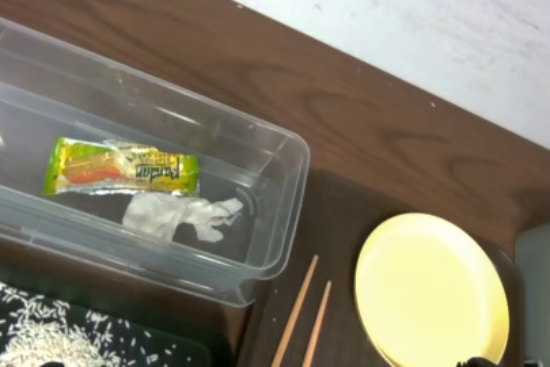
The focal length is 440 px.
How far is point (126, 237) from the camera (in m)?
0.333
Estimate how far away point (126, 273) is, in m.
0.392
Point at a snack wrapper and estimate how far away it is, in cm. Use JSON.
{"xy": [117, 166], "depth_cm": 41.0}
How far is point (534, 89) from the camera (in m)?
0.552
